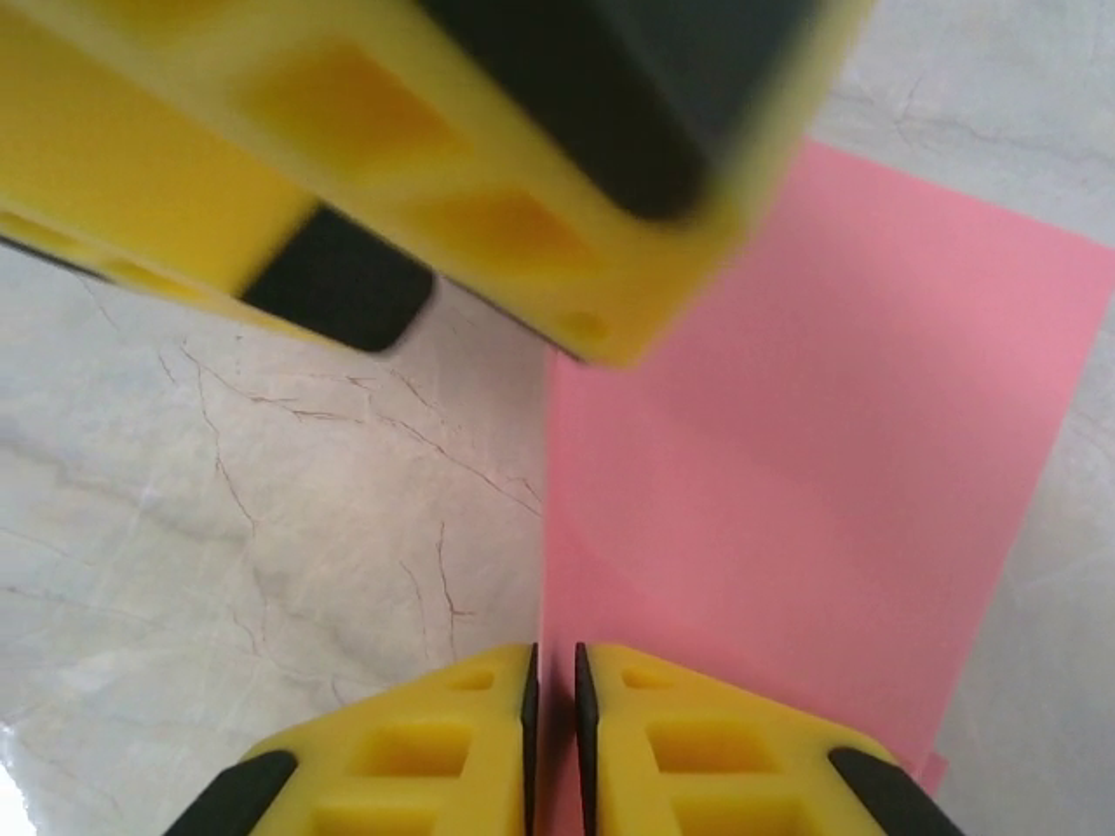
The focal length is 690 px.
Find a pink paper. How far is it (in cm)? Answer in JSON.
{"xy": [788, 500], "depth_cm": 13.2}
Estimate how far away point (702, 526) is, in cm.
12.8
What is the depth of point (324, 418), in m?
0.131
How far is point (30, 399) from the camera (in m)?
0.128
